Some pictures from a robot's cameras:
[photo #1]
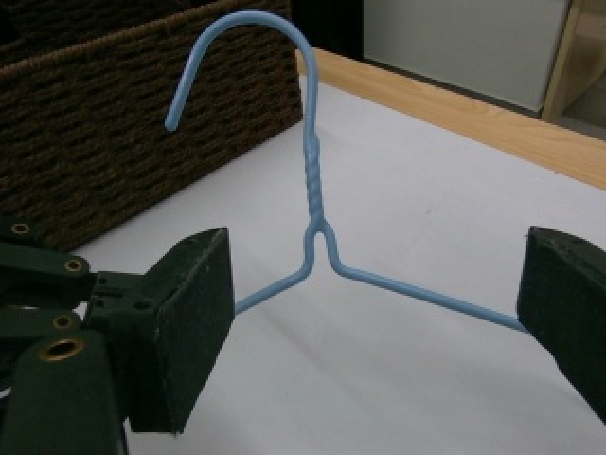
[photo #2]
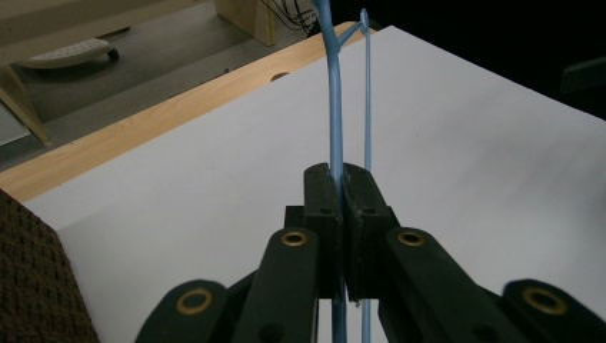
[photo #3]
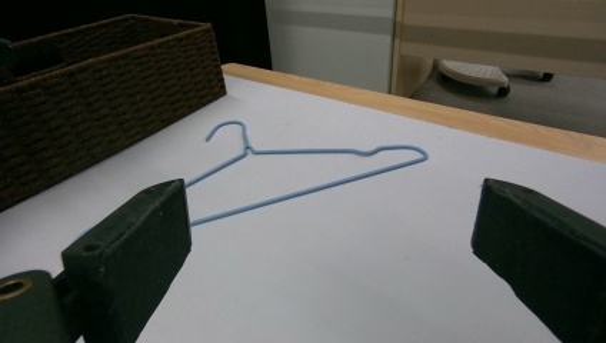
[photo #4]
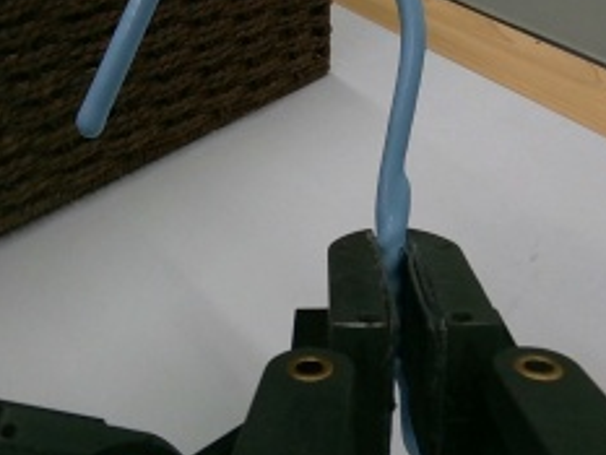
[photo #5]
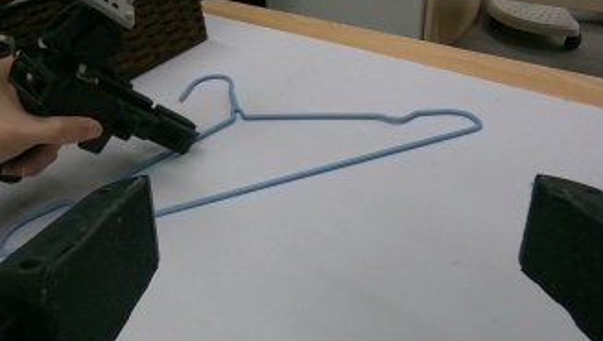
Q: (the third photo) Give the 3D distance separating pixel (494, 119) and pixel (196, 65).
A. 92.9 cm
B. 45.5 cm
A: B
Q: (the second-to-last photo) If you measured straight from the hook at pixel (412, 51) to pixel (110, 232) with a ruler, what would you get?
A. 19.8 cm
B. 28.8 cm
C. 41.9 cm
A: A
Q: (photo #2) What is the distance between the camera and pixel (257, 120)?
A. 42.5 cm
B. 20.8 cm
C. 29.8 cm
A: A
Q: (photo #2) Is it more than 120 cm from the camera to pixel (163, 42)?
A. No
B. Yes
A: B
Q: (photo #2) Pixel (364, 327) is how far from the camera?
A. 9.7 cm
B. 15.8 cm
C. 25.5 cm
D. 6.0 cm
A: C
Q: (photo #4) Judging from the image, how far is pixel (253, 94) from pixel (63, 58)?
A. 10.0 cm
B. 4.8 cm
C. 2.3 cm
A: A
